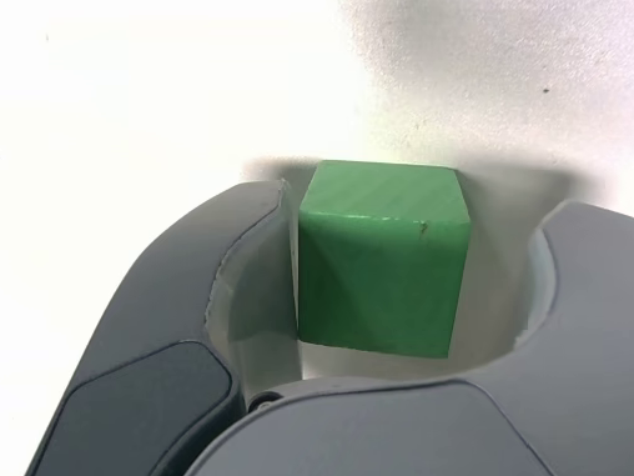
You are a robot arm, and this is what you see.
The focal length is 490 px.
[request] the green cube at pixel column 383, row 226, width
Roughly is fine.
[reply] 4 cm
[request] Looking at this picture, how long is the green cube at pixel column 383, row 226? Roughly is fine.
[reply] 5 cm
